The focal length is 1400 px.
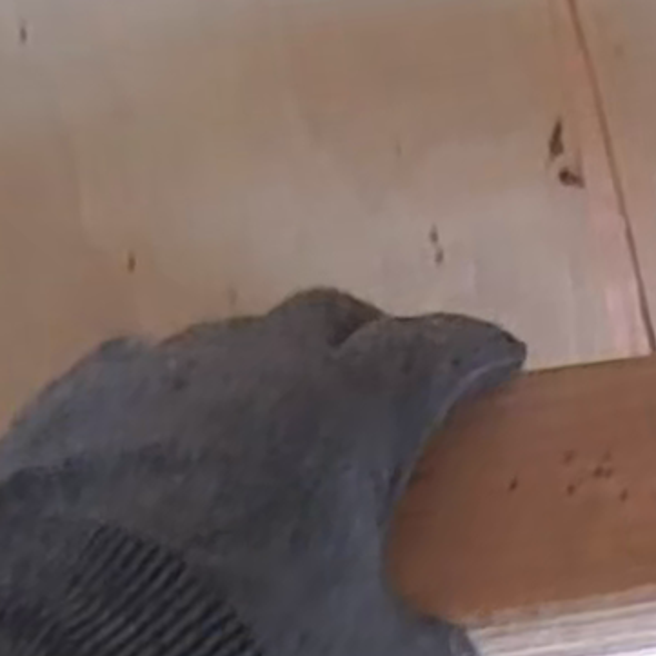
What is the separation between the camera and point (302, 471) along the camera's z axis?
11.15 inches

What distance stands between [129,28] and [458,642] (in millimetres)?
304

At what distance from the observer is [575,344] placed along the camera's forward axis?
19.44 inches

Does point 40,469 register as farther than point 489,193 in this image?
No

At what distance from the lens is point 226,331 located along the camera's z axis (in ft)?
1.059

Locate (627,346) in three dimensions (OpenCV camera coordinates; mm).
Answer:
(106, 6, 494)

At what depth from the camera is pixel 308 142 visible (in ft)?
1.712

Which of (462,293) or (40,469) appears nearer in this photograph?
(40,469)

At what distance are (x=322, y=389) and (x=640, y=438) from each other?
0.333ft

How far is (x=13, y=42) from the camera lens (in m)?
0.541

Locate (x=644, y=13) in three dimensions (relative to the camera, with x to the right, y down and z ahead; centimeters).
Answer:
(12.5, -12.5, 54.8)

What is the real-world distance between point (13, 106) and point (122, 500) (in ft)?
0.935

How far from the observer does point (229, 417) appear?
28.6cm

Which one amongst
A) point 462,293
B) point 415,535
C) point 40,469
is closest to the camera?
point 40,469

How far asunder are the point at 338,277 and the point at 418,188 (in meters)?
0.047

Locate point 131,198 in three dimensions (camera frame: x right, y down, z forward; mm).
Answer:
(-71, -47, 512)

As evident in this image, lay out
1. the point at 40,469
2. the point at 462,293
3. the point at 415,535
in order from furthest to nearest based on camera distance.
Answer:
the point at 462,293, the point at 415,535, the point at 40,469

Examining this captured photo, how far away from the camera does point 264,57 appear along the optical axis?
0.538 meters

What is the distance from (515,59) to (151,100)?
0.141m

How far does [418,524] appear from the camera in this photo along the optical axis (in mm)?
337

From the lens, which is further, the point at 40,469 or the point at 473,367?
the point at 473,367

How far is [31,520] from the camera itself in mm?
291

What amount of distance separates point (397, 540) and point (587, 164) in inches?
9.21
